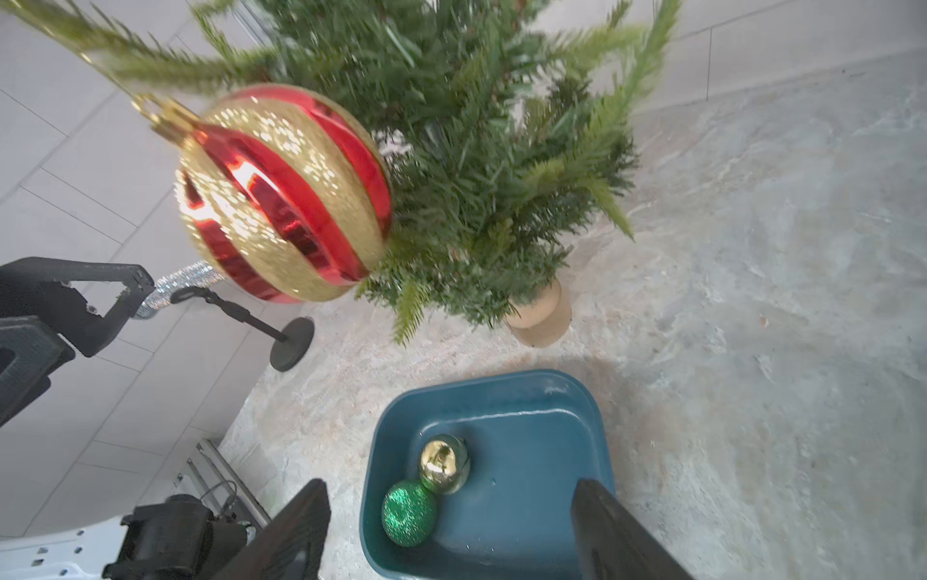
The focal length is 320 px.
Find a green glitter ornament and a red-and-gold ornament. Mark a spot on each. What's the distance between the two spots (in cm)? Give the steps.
Green glitter ornament: at (410, 506), depth ~ 33.4 cm
Red-and-gold ornament: at (291, 134), depth ~ 10.3 cm
Gap in the image plane ~ 24.2 cm
Depth gap = 33.4 - 10.3 = 23.1 cm
Total distance = sqrt(gap in the image plane**2 + depth gap**2) = sqrt(24.2**2 + 23.1**2) = 33.5 cm
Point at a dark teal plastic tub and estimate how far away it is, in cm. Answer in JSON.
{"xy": [526, 419], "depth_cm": 36.1}
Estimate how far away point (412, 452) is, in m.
0.41
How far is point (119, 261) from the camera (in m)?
0.58
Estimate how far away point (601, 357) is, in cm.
35.2
